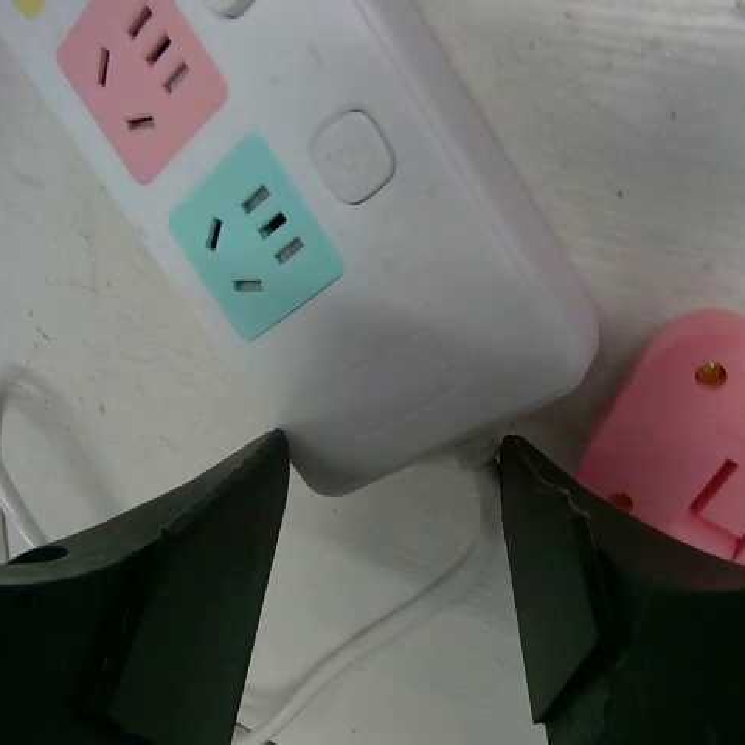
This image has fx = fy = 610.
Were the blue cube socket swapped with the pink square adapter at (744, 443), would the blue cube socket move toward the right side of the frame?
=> yes
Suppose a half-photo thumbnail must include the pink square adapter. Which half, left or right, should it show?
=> right
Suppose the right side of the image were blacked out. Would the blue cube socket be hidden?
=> no
